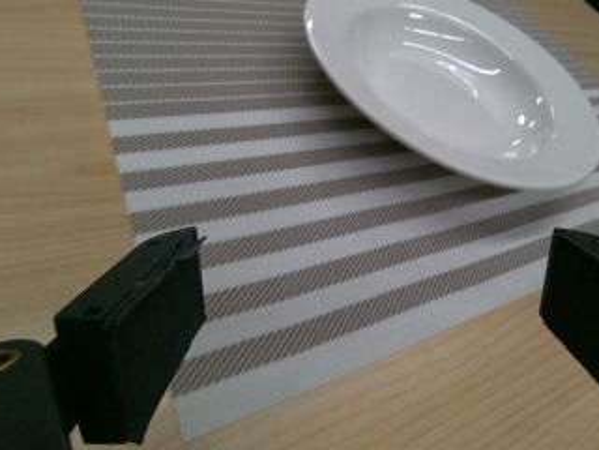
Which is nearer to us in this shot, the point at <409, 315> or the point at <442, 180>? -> the point at <409, 315>
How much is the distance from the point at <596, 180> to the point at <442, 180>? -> 14.2 centimetres
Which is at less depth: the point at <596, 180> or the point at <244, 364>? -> the point at <244, 364>
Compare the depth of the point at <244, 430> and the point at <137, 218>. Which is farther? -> the point at <137, 218>
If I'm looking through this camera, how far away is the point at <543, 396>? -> 17.4 centimetres
